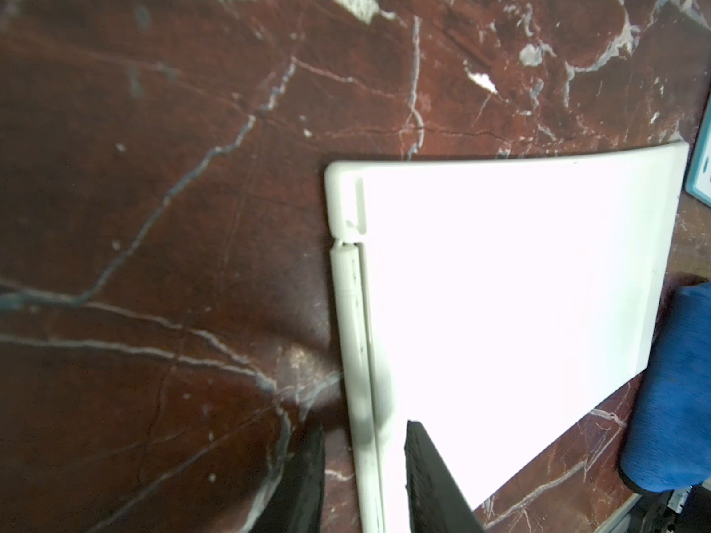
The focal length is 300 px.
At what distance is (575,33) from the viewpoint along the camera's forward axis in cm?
12.0

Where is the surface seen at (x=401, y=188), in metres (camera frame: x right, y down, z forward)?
(0.014, -0.022, 0.092)

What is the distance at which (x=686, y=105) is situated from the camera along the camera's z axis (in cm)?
18.1

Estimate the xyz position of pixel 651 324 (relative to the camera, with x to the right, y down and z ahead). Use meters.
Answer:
(0.224, 0.041, 0.219)

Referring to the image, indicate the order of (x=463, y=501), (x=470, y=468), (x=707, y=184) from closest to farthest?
(x=463, y=501) < (x=470, y=468) < (x=707, y=184)

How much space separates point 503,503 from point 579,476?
9.6 centimetres

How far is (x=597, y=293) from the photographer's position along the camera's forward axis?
0.551ft

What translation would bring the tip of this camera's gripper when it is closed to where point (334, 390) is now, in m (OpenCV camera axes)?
(-0.010, -0.012, 0.002)

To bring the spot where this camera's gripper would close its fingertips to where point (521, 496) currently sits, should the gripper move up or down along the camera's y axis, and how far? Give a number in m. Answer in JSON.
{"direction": "down", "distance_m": 0.078}

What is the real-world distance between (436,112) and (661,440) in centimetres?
30.4

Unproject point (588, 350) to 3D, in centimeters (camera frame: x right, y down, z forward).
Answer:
(14.1, 4.7, 17.7)

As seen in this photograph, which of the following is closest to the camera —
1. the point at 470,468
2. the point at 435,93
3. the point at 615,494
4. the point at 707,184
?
the point at 435,93

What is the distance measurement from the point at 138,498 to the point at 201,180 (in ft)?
0.247

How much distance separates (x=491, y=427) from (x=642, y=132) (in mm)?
173

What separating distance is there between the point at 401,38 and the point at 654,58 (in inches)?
6.52

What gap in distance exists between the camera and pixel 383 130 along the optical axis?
0.088 meters

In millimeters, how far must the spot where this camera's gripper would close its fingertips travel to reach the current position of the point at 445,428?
48

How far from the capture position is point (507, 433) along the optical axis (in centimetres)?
15.1

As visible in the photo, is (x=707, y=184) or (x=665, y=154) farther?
(x=707, y=184)

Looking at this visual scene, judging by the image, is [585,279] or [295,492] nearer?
[295,492]

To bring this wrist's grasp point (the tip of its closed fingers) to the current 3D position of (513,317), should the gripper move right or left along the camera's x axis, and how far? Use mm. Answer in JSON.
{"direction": "right", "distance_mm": 68}

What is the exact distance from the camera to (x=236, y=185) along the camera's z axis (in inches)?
2.87

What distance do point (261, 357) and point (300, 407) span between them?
0.021 meters

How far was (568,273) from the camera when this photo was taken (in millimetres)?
148

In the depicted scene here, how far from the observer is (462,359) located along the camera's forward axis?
12.1 cm

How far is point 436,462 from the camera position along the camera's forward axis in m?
0.075

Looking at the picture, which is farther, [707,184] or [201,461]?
[707,184]
